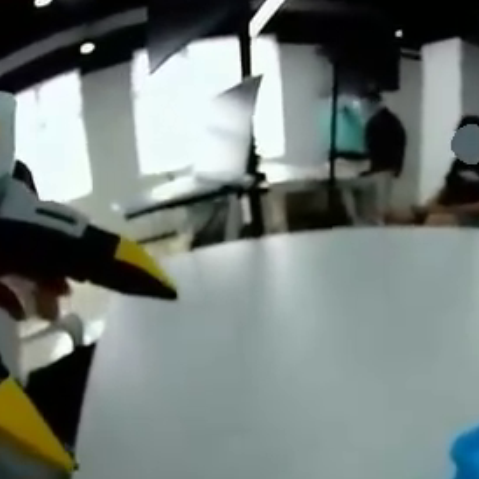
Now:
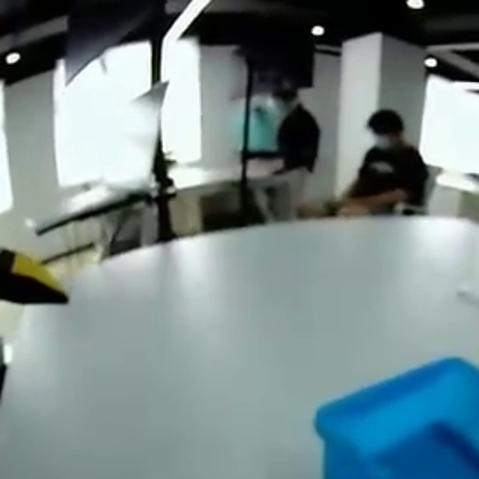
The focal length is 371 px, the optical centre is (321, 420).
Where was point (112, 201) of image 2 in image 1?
[203, 192]
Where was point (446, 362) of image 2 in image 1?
out of view
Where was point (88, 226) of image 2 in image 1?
[176, 215]
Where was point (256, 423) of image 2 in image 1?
[370, 439]
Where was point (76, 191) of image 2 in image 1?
[159, 180]
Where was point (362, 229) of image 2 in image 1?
[452, 239]
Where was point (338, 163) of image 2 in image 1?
[421, 168]
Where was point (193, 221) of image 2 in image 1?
[278, 217]
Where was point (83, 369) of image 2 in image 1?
[177, 361]
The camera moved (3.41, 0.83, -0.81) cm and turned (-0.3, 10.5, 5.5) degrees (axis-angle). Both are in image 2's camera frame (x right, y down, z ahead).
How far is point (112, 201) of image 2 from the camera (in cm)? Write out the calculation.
Match in image 1: (203, 192)
Lens distortion: too large to triangulate
Depth by eye ≈ 54.6 cm
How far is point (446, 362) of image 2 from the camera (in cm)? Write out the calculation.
Match in image 1: out of view, so can't triangulate
Depth by eye ≈ 23.5 cm
